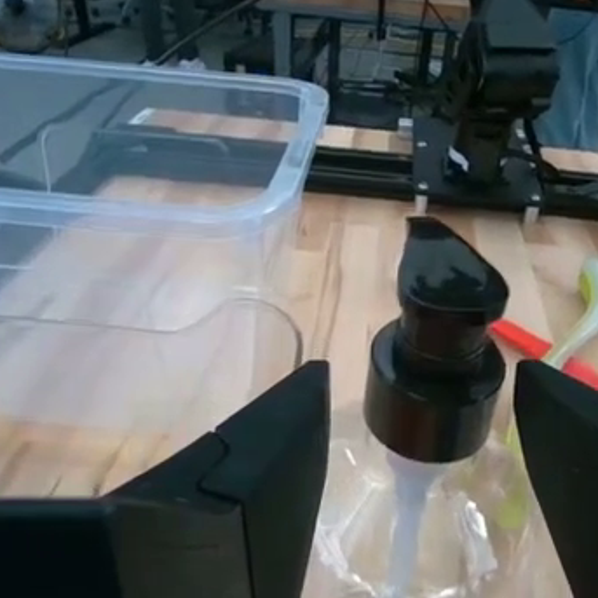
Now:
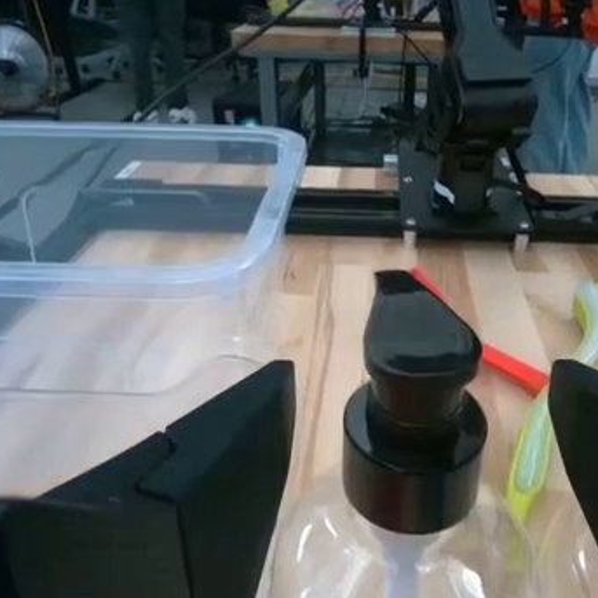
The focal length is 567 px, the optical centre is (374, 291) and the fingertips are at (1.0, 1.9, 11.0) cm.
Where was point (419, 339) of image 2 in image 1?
[450, 278]
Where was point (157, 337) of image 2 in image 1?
[175, 276]
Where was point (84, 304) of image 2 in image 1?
[104, 238]
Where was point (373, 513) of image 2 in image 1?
[392, 440]
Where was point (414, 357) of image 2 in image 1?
[445, 293]
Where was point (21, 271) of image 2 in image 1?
[46, 200]
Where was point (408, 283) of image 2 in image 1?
[439, 230]
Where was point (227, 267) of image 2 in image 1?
[250, 210]
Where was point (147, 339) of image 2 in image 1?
[164, 277]
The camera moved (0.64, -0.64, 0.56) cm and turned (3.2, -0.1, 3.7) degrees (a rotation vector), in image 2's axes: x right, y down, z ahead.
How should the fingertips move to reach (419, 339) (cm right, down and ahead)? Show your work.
In image 1: (450, 278)
Lens distortion: small
Corrected for the turn = (450, 278) rotated by (-3.2, 0.1, -3.7) degrees = (451, 305)
Disparity in y = 305 − 339 = -34 px
Pixels from centre = 305 − 291 = 14 px
Depth = (focal length × move down − pixels from centre × move ahead) / disparity = (567 × (-0.64) − 14 × 0.56) / (-34) = (-362.88 − 7.84) / (-34) = -370.72 / (-34) = 10.9 cm
Right of the camera = (x − centre x) × depth / focal length = (419 − 374) × 10.9 / 567 = 0.9 cm
Down from the camera = (y − centre y) × depth / focal length = (339 − 291) × 10.9 / 567 = 0.9 cm
From the fingertips = (right, down, depth) − fingertips = (0.9, 0.9, 10.9) − (1.0, 1.9, 11.0) = (-0.1, -1.0, -0.1) cm
If I closed now, would that point be between the fingertips? yes
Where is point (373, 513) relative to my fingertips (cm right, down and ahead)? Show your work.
In image 1: (392, 440)
Lens distortion: small
Corrected for the turn = (392, 440) rotated by (-3.2, 0.1, -3.7) degrees = (404, 473)
Disparity in y = 473 − 513 = -40 px
Pixels from centre = 473 − 291 = 182 px
Depth = (focal length × move down − pixels from centre × move ahead) / disparity = (567 × (-0.64) − 182 × 0.56) / (-40) = (-362.88 − 101.92) / (-40) = -464.8 / (-40) = 11.6 cm
Right of the camera = (x − centre x) × depth / focal length = (373 − 374) × 11.6 / 567 = 0.0 cm
Down from the camera = (y − centre y) × depth / focal length = (513 − 291) × 11.6 / 567 = 4.5 cm
From the fingertips = (right, down, depth) − fingertips = (0.0, 4.5, 11.6) − (1.0, 1.9, 11.0) = (-1.0, 2.6, 0.6) cm
If I closed now, would that point be between the fingertips? no
